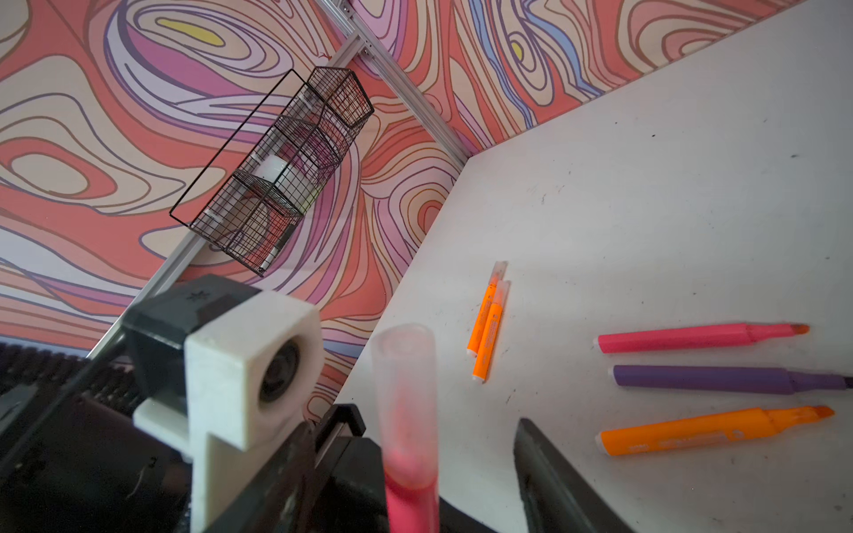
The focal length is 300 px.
**Question:** If you faced the camera, which of your ears, left or right, would be farther from the pink pen at (721, 336)?
**Answer:** right

**Question:** Imagine arms parked at each side of the frame. Which arm, right or left, would need to stretch less to reach the pink pen at (721, 336)?
**Answer:** right

**Question:** Is the sign of range_to(the pink pen at (721, 336)) minus range_to(the orange pen at (487, 345)) negative or positive?
**Answer:** negative

**Question:** If the purple pen at (697, 378) tows the orange pen at (487, 345) behind it, which way is the pair heading in the image, right or left?
**Answer:** right

**Question:** Which way would a fan aimed from the purple pen at (697, 378) at the orange pen at (487, 345) push the air, left or right as seen by the camera?
**Answer:** left

